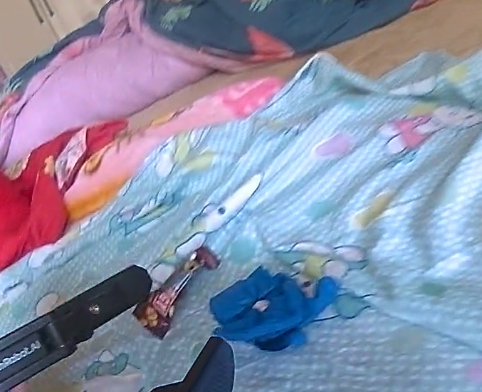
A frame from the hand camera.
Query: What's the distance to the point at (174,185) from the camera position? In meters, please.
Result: 0.464
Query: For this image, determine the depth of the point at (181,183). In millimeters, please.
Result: 463
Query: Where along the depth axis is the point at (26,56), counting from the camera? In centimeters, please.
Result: 243.7
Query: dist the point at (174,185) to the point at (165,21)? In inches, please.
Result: 31.6
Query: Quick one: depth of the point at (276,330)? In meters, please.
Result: 0.227
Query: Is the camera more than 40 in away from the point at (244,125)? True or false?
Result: false
